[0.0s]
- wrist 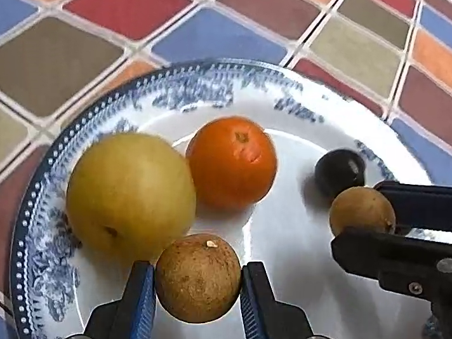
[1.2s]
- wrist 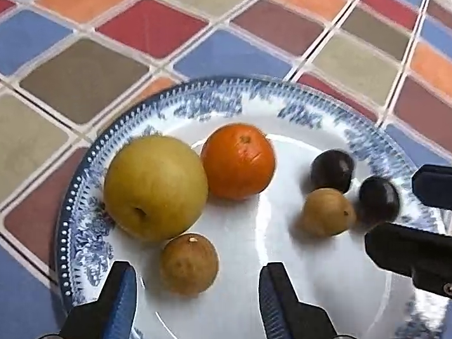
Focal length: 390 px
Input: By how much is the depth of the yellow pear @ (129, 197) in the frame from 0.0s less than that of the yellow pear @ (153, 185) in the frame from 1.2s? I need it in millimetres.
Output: 38 millimeters
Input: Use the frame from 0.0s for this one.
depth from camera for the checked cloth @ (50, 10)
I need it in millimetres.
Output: 233 millimeters
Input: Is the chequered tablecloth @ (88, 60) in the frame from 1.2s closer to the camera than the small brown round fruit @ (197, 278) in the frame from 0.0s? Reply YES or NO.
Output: NO
